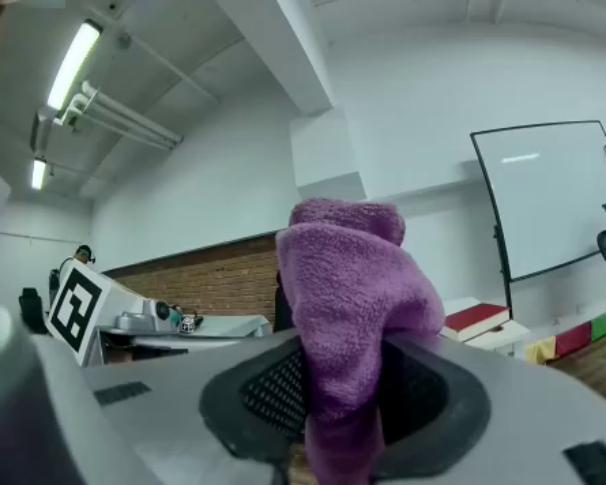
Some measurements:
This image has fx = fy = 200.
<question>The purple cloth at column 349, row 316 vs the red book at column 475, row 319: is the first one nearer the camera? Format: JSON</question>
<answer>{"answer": true}</answer>
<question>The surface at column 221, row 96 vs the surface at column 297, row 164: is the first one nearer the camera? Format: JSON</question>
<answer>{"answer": false}</answer>
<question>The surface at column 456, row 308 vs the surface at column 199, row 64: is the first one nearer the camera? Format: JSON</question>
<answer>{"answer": true}</answer>
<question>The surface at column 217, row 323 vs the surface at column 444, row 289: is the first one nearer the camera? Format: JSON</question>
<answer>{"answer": false}</answer>
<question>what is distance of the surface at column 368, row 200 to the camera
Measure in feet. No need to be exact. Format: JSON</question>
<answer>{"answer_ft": 4}</answer>
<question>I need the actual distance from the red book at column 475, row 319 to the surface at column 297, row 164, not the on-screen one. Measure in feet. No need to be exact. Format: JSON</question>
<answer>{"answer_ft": 4}</answer>
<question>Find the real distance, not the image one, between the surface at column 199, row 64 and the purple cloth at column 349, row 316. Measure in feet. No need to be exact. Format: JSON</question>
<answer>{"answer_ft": 8}</answer>
